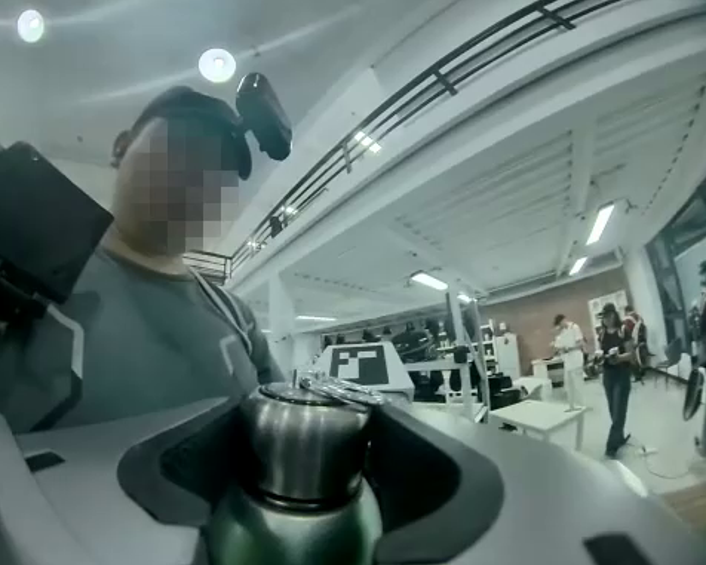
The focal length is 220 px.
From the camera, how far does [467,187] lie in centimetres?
203.9

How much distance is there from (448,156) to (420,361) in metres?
1.481

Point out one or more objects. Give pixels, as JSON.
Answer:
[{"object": "lid", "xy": [306, 441]}]

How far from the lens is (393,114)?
2.100 meters

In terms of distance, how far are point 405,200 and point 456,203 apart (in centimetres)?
84.3

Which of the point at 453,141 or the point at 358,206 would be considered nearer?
the point at 453,141

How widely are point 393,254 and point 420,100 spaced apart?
1964 mm

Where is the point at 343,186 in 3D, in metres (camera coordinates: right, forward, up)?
(-0.071, 2.055, 0.916)

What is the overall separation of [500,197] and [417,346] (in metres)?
1.840

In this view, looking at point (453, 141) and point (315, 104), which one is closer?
point (453, 141)

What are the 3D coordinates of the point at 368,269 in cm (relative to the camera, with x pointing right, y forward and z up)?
(26.7, 383.0, 22.4)

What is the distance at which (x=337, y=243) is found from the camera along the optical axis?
237.6cm

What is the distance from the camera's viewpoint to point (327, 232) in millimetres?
2312

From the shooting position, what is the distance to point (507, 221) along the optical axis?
2.708 m

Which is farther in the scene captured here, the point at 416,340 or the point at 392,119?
the point at 392,119

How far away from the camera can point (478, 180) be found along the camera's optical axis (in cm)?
193.6

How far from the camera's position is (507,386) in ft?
7.795

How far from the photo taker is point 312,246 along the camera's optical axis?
2.474m
